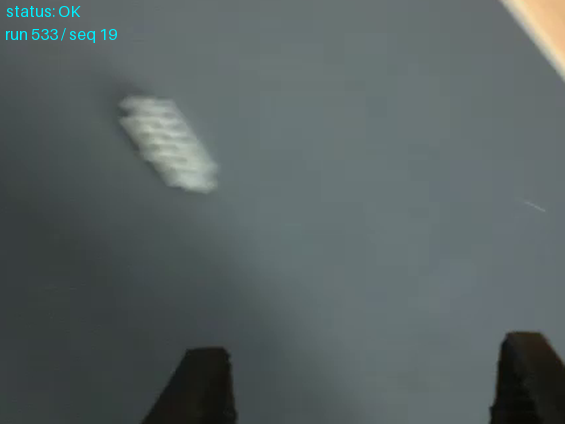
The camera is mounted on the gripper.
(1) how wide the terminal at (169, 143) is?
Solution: 0.7in
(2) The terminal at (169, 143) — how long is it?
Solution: 1.4in
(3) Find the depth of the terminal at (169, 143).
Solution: 9.6in
